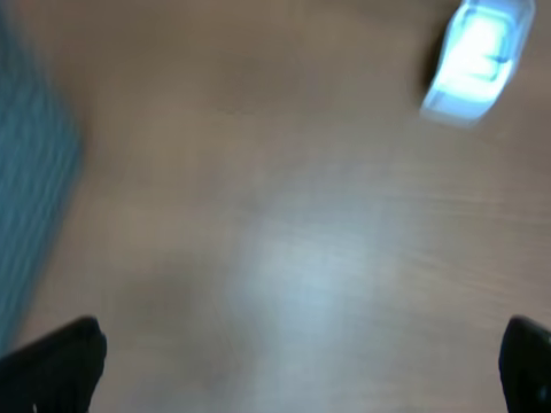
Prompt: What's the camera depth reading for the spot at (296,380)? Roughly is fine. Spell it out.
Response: Forty-three centimetres.

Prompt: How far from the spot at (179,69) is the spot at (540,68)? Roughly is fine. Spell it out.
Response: Fifty-three centimetres.

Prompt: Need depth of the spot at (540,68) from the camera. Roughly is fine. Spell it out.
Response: Fifty-five centimetres.

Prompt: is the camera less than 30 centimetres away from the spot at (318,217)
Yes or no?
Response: No.

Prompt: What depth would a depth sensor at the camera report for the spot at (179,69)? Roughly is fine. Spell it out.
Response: Fifty centimetres.

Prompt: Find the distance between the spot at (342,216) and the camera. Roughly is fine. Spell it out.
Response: Forty-seven centimetres.

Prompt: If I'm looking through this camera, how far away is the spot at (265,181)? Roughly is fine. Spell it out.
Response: Forty-seven centimetres.

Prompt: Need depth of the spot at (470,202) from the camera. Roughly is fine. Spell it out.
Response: Forty-nine centimetres.

